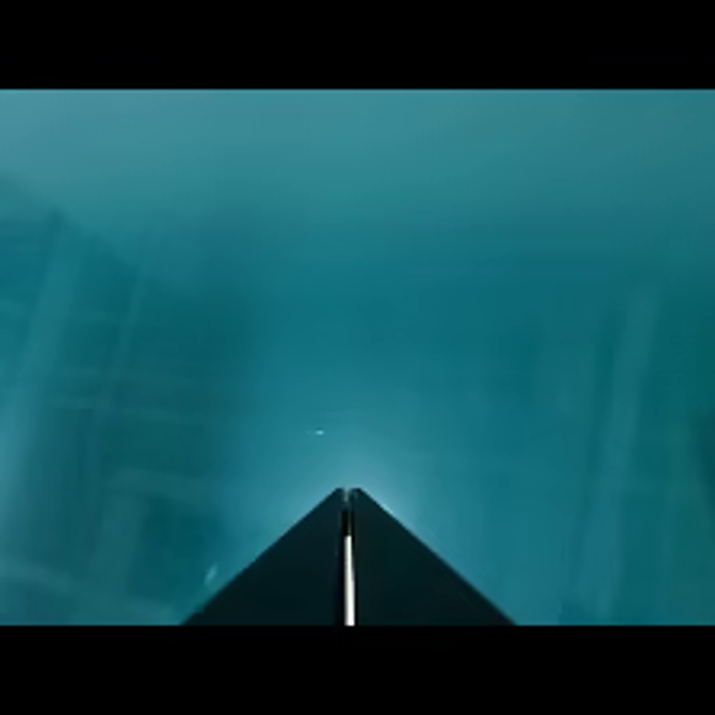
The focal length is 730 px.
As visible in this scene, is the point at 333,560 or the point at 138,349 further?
the point at 138,349

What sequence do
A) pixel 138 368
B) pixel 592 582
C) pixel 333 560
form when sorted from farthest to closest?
pixel 138 368 > pixel 592 582 > pixel 333 560

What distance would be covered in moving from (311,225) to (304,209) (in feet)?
0.042

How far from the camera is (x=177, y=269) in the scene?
536 millimetres

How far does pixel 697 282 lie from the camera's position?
0.411 metres

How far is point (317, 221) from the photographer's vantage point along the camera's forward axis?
19.73 inches

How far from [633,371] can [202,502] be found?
275mm

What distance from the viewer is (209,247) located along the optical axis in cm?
53.0

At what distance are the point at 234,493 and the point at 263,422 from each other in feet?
0.163

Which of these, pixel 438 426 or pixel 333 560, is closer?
pixel 333 560

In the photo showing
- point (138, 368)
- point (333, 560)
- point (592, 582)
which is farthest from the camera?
point (138, 368)

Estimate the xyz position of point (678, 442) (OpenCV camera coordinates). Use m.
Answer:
(0.197, 0.024, 0.393)

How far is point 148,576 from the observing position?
479mm

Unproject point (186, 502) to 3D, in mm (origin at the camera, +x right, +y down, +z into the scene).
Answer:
(-82, 70, 487)

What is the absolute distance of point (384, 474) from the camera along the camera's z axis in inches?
17.57

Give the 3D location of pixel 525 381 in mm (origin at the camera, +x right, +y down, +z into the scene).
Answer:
(126, -9, 431)

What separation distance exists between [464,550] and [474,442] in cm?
6.3

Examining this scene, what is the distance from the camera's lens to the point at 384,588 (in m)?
0.117

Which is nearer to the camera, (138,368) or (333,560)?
(333,560)

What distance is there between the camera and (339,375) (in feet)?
1.555

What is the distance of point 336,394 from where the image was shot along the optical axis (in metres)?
0.471

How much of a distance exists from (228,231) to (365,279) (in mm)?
111

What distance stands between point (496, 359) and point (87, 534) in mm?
297
